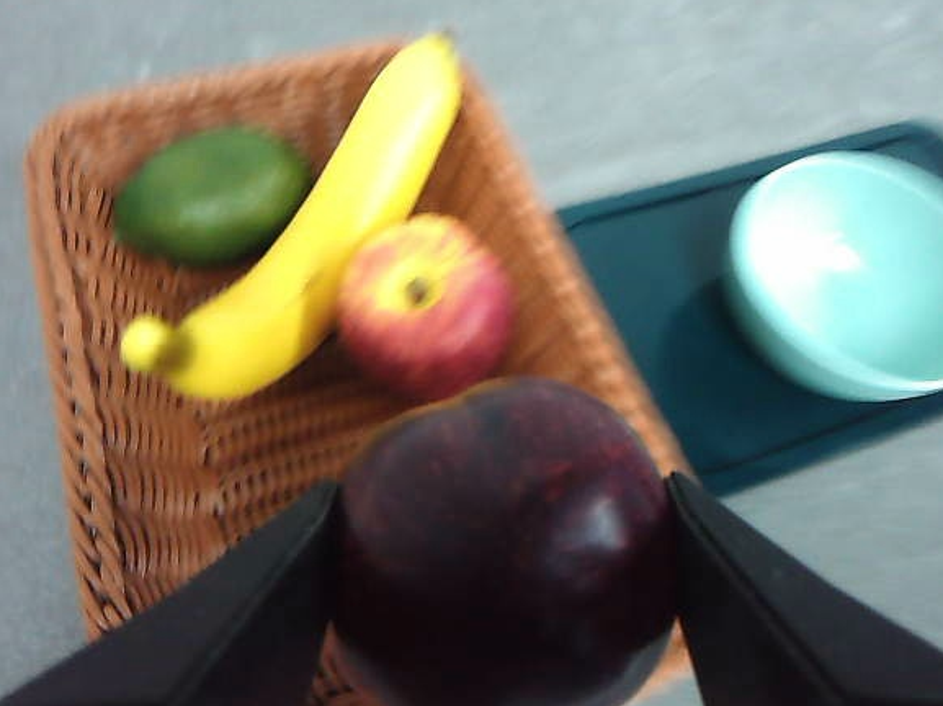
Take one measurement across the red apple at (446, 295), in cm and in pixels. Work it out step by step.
Real size ≈ 6.7 cm
Edge pixels: (353, 358), (497, 262)
Apparent size = sqrt((497 - 353)^2 + (358 - 262)^2) = 173 px
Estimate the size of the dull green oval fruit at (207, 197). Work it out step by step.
Real size ≈ 8.2 cm
Edge pixels: (114, 213), (309, 181)
Apparent size = sqrt((309 - 114)^2 + (213 - 181)^2) = 198 px
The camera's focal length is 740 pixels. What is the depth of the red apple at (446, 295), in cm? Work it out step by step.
Depth = focal length * real size / apparent size = 740 * 6.7 / 173 = 28.7 cm
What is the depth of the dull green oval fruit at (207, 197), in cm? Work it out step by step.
Depth = focal length * real size / apparent size = 740 * 8.2 / 198 = 30.6 cm
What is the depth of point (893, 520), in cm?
33.4
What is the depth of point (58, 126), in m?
0.319
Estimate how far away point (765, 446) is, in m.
0.344
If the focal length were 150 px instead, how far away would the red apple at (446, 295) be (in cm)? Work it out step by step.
Depth = focal length * real size / apparent size = 150 * 6.7 / 173 = 5.8 cm
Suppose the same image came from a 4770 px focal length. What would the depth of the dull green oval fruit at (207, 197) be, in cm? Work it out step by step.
Depth = focal length * real size / apparent size = 4770 * 8.2 / 198 = 197.5 cm
